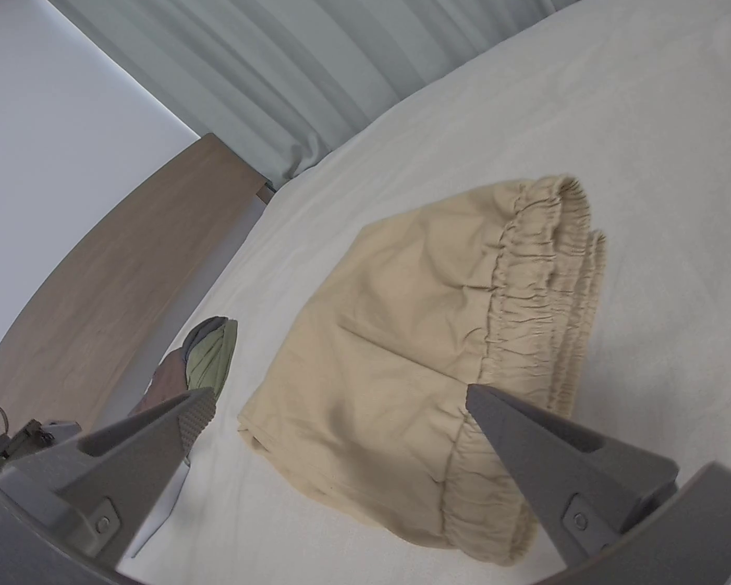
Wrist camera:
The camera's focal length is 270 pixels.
The surface at column 170, row 243 lies at a distance from the surface at column 174, row 312 of about 26.3 cm.
The distance separating the surface at column 240, row 226 and the surface at column 435, row 80 is roughly 98.8 cm.
Of the surface at column 294, row 299 and the surface at column 435, row 80, the camera is farther from the surface at column 435, row 80.
